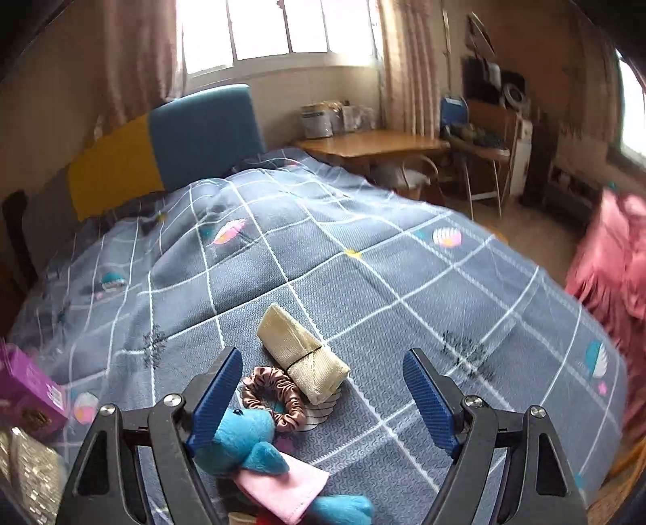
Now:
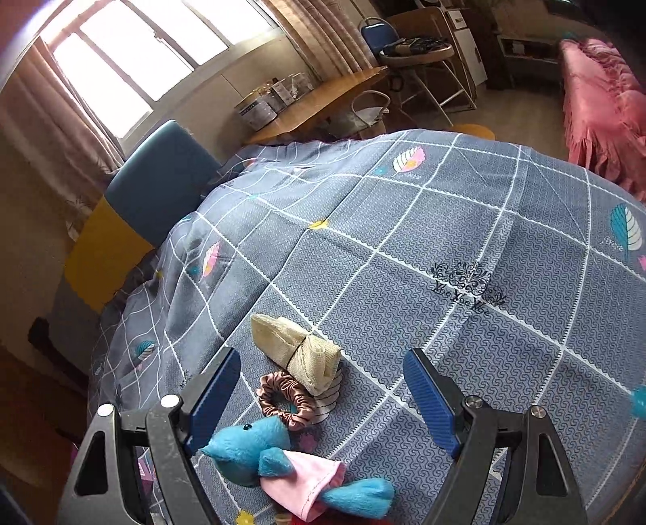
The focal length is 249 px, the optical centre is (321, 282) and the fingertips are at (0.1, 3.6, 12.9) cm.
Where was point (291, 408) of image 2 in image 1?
[277, 408]
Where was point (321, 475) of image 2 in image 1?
[314, 482]
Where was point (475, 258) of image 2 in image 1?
[479, 339]
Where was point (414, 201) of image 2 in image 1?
[443, 273]
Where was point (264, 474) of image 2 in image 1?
[251, 467]
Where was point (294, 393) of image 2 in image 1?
[291, 395]
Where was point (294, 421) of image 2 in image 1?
[286, 422]
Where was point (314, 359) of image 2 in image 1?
[330, 369]
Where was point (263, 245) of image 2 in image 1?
[291, 245]
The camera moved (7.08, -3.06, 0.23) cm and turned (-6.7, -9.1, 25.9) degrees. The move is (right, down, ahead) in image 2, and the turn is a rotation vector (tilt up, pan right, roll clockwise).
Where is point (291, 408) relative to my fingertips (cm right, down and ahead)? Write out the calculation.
In image 1: (277, 408)
Lens distortion: significant, but it mostly cancels in the depth
Corrected for the turn = (277, 408) rotated by (6.7, 9.1, -25.9) degrees = (367, 372)
Parallax in x = 367 - 291 = 76 px
Pixels from centre = 367 - 321 = 46 px
Depth = (focal length · move right - pixels from centre · move ahead) / parallax = (249 · 7.08 - 46 · 0.23) / 76 = (1762.92 - 10.58) / 76 = 1752.34 / 76 = 23.1 cm
Right of the camera ≈ -3.0 cm
Down from the camera ≈ 13.0 cm
Offset = (right, down, depth) - fingertips = (-3.0, 13.0, 23.1) - (0.1, 3.6, 12.9) = (-3.1, 9.4, 10.2) cm
Would the fingertips close on that exact spot? no
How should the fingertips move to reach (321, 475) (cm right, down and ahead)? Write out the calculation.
In image 1: (314, 482)
Lens distortion: too large to triangulate
Depth by eye ≈ 13.4 cm
Right of the camera ≈ 0.0 cm
Down from the camera ≈ 13.3 cm
Offset = (right, down, depth) - fingertips = (0.0, 13.3, 13.4) - (0.1, 3.6, 12.9) = (-0.1, 9.7, 0.5) cm
Would the fingertips close on that exact spot? no
